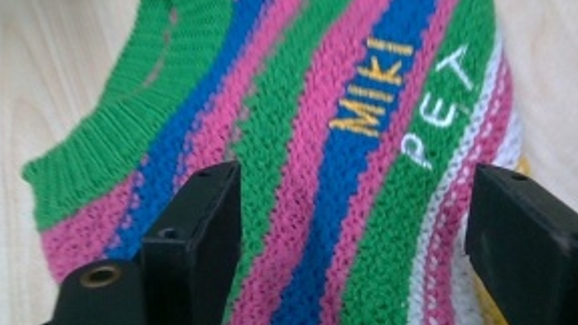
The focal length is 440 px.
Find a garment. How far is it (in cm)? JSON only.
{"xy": [312, 65], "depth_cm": 13.1}
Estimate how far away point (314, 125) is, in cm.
10.6
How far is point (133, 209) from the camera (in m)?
0.115
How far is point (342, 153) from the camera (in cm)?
10.0
